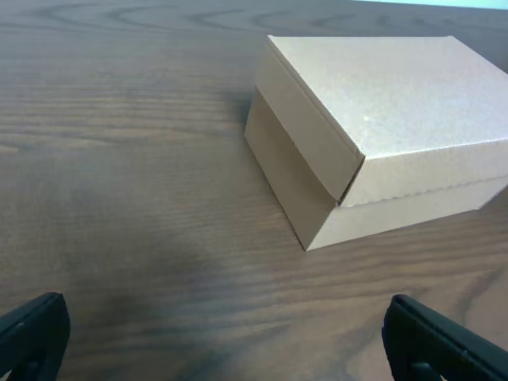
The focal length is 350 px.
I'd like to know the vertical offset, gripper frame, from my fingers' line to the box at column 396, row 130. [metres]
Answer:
up by 0.016
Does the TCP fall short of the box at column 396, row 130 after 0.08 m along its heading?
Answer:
Yes
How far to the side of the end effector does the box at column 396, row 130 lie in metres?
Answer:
right by 0.102
